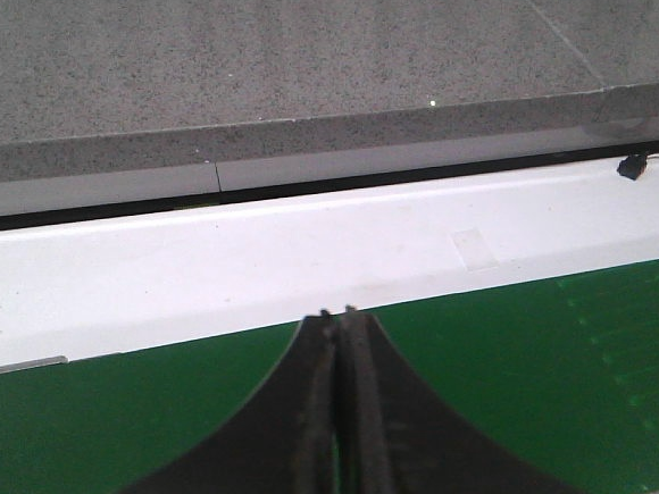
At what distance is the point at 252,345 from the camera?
1.188ft

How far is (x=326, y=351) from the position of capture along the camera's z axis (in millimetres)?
102

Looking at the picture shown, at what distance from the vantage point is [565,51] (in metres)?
0.56

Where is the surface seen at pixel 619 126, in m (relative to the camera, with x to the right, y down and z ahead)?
(0.302, -0.125, 0.575)

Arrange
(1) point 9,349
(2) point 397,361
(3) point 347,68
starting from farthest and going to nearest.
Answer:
(3) point 347,68, (1) point 9,349, (2) point 397,361

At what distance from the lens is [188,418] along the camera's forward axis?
331 mm

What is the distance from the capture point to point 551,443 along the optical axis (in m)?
0.32

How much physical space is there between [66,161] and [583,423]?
17.12 inches

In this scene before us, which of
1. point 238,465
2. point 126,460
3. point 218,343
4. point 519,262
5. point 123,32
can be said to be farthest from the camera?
point 123,32

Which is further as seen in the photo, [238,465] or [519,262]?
[519,262]

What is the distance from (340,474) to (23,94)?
20.40 inches

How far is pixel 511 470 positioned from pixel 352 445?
0.03 m

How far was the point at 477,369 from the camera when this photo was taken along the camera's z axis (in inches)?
13.81

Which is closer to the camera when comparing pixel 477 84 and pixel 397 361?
pixel 397 361

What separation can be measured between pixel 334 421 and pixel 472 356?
0.28 m

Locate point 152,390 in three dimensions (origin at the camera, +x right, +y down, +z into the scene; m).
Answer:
(-0.106, 0.086, 0.343)

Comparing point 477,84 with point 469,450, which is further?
point 477,84

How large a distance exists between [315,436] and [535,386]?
30.2cm

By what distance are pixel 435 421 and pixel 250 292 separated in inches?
16.00

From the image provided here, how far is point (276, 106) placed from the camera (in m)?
0.49

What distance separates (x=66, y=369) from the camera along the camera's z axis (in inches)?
13.84

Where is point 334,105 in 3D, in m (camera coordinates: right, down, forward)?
(0.005, -0.127, 0.494)

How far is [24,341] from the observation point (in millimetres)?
443
